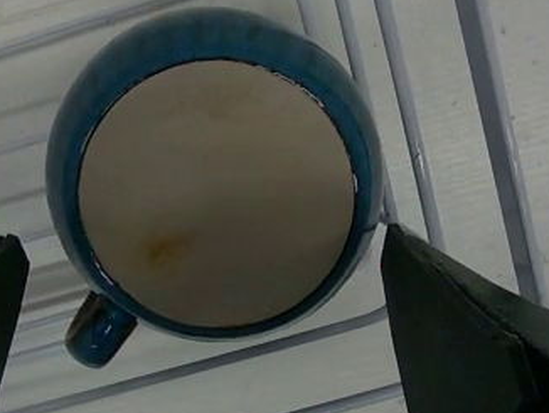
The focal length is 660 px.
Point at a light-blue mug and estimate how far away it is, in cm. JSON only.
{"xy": [216, 160], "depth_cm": 14.7}
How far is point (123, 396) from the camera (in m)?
0.260
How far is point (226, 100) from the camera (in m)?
0.144
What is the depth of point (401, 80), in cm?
23.0
